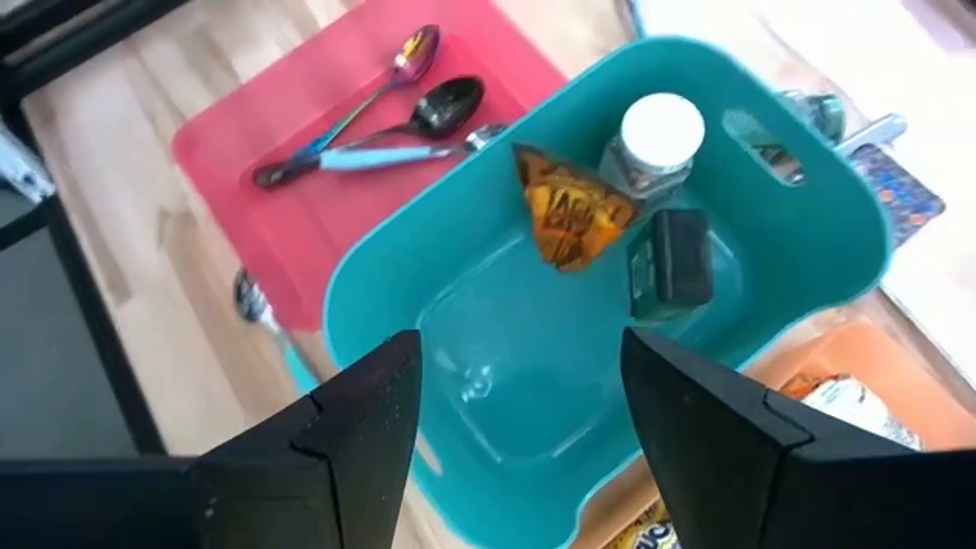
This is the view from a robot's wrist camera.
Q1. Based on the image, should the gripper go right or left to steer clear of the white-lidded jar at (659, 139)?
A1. Left

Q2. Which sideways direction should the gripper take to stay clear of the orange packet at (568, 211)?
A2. Left

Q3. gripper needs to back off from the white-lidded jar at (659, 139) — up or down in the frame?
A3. Down

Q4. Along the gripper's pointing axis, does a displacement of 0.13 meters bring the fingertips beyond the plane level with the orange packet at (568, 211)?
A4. No

